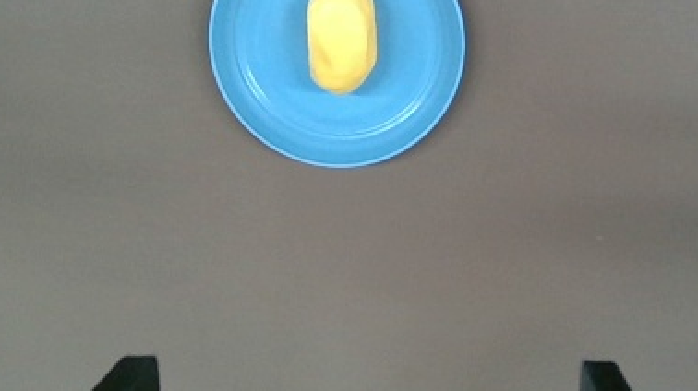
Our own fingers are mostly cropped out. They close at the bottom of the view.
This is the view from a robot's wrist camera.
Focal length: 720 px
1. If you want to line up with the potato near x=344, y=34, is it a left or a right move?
Left
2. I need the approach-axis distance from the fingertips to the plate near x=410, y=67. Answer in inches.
Approximately 16.4 in
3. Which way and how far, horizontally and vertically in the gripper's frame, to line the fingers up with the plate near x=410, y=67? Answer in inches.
Right by 0.2 in and up by 2.0 in
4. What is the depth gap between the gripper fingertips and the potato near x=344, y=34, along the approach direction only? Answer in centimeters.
Approximately 36.5 cm
